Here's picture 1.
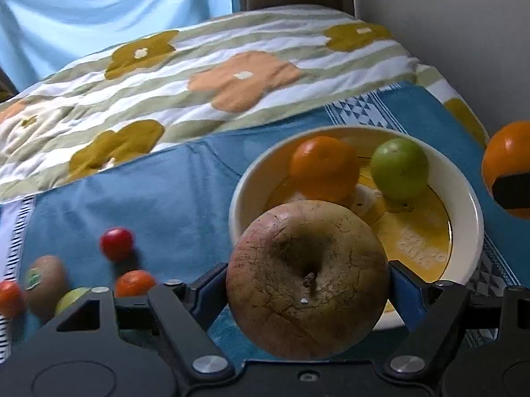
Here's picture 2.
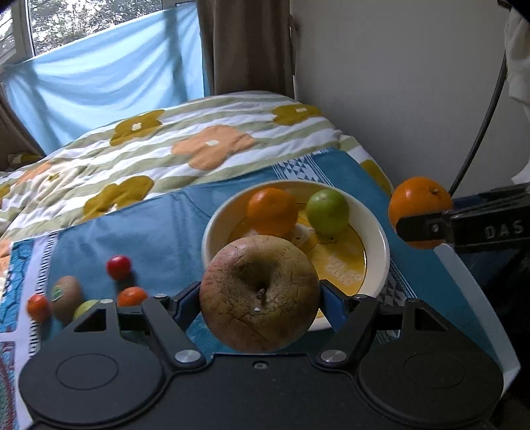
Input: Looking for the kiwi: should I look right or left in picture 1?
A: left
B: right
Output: A
